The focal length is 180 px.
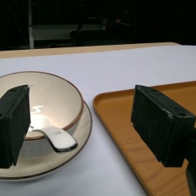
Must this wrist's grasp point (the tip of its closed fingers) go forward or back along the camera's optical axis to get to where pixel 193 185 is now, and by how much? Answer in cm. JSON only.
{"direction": "back", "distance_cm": 3.8}

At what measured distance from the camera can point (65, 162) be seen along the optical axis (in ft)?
0.586

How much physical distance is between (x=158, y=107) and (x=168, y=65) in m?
0.455

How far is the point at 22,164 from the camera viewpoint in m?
0.163

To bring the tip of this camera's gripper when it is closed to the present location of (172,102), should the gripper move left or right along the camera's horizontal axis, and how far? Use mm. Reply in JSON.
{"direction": "right", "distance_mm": 43}

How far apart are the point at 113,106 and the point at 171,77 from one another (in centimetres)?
20.4

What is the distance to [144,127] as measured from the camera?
3.94 inches

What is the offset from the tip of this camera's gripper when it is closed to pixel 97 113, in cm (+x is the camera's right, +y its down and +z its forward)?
(0.6, 2.3, 16.9)

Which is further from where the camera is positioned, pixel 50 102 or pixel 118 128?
pixel 118 128

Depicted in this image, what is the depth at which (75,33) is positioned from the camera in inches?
52.56

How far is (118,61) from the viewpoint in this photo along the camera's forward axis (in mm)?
479

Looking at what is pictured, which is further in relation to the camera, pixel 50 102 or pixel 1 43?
pixel 1 43

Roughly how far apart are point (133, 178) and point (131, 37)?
1.268m

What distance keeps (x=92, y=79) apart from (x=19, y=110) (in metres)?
0.301

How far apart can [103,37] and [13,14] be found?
0.936 metres

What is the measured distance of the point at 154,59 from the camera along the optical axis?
0.531 metres

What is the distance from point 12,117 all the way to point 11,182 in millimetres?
139

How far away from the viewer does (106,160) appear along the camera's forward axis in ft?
0.728

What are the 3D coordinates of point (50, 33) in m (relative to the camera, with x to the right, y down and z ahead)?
(-0.447, -0.601, 1.611)

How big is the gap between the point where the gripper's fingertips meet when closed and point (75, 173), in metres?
0.121

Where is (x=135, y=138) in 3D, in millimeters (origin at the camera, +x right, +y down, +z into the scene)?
(51, 57, 259)

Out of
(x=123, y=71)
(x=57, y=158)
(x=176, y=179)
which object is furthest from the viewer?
(x=123, y=71)

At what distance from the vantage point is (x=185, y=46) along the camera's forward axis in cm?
67.3

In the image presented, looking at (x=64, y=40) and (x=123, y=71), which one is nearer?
(x=123, y=71)

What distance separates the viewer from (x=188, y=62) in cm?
54.3

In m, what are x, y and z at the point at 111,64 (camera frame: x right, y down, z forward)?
(0.032, -0.083, 0.457)

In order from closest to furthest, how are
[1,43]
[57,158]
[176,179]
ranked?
[57,158] < [176,179] < [1,43]
